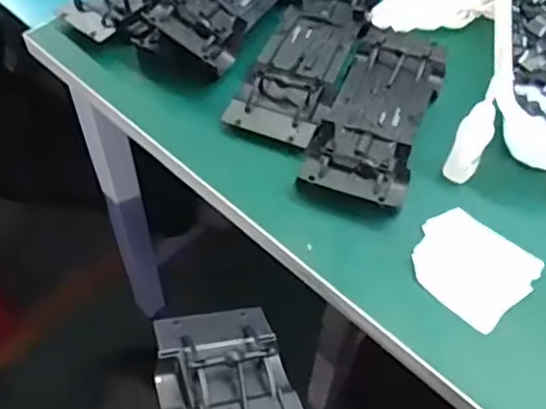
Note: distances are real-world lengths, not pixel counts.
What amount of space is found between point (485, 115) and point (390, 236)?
0.107 m

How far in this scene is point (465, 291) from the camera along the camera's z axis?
408 millimetres

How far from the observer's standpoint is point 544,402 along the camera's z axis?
0.373 meters

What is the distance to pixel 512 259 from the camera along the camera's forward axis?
42.1 centimetres

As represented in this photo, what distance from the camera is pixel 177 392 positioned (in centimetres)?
36.6

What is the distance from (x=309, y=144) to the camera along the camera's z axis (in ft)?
1.527

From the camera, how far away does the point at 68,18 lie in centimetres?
53.9

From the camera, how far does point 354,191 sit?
43.3 centimetres

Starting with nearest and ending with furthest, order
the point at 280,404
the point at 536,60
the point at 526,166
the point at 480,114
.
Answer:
1. the point at 280,404
2. the point at 480,114
3. the point at 526,166
4. the point at 536,60

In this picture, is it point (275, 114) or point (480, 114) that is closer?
point (480, 114)

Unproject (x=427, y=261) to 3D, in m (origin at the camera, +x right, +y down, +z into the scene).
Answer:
(0.105, 0.039, 0.420)

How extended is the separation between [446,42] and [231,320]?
1.044 feet

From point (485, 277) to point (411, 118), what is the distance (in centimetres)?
13.5

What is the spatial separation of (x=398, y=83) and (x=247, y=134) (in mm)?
130

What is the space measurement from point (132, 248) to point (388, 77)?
582 mm

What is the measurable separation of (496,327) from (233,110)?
248mm

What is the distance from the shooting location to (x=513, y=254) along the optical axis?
423 millimetres

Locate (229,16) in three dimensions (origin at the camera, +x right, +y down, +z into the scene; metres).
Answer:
(-0.036, -0.155, 0.506)

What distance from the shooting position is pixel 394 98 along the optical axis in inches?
19.13

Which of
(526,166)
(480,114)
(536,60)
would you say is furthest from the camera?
(536,60)

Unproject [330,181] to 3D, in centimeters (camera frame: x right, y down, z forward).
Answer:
(4.1, -1.6, 43.8)

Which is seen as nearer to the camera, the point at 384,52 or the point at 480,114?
the point at 480,114

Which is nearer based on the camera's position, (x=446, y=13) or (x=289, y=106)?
(x=289, y=106)
